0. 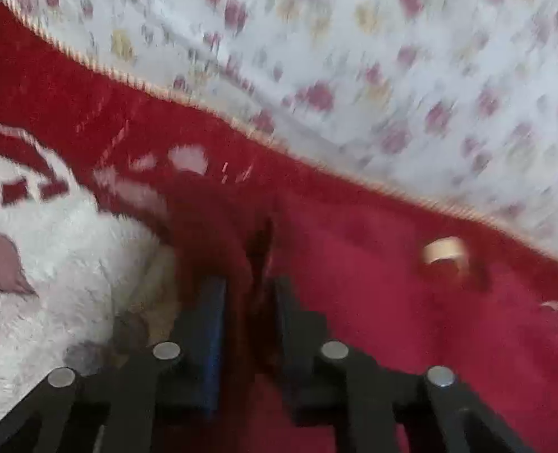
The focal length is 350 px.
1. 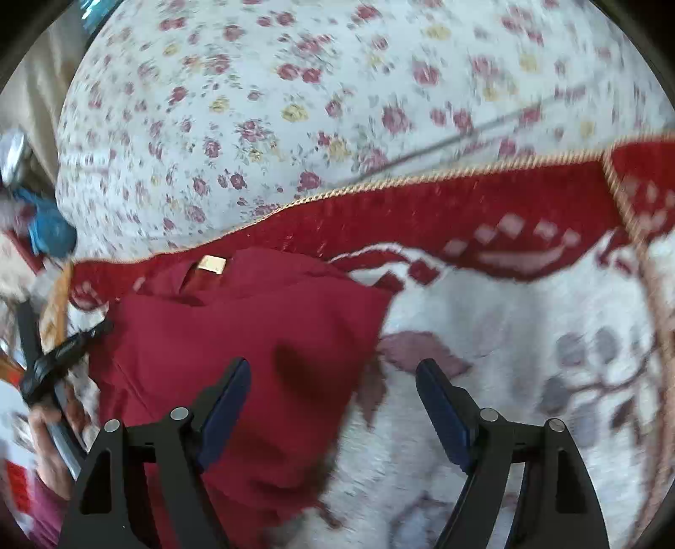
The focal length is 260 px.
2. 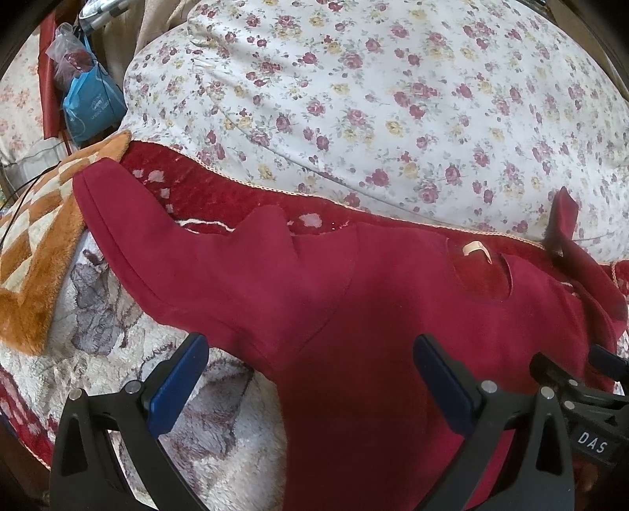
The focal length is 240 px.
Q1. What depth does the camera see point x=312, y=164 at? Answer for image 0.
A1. Close to 292 mm.

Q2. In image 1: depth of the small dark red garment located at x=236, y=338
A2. It's about 164 mm away.

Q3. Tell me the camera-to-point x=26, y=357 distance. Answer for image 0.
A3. It's about 120 mm away.

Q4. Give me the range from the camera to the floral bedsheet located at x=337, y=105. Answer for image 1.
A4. 210 mm, roughly.

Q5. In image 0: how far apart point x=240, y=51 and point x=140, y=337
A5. The distance is about 215 mm.

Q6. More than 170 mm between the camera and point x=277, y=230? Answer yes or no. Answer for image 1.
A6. Yes

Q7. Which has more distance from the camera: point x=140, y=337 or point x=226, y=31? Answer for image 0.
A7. Point x=226, y=31 is further.

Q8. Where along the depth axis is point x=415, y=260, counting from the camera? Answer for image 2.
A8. Somewhere near 230 mm.

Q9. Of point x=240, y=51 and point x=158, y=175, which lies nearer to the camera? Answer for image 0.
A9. That would be point x=158, y=175.

